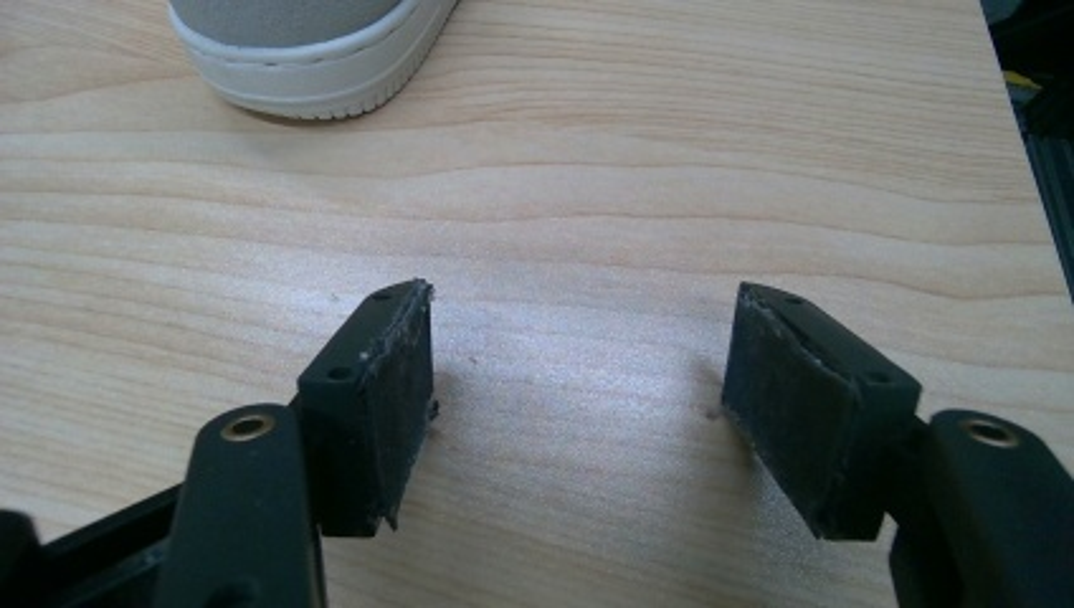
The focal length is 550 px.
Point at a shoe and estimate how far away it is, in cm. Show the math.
Pixel: (297, 57)
Edge pixels: (193, 59), (421, 59)
Size in pixels = 421 - 193 = 228 px
Real size ~ 5.3 cm
Depth = focal length * real size / size in pixels = 550 * 5.3 / 228 = 12.8 cm
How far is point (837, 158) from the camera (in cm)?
13.7
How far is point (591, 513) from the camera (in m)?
0.097
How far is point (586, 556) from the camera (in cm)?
9.3
